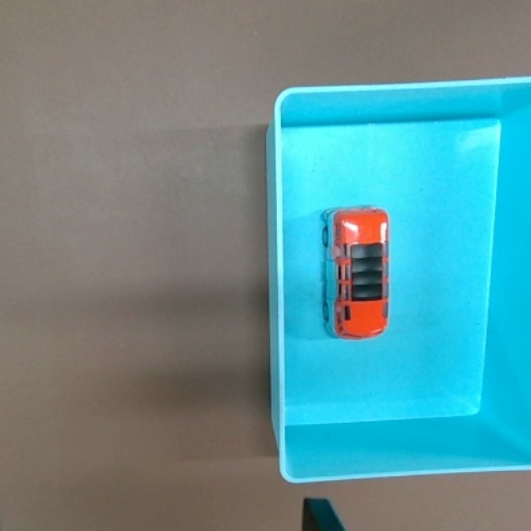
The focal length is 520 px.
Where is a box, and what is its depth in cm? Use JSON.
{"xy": [526, 268], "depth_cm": 45.7}
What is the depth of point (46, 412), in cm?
53.5
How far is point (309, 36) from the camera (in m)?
0.464
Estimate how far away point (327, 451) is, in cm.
48.4
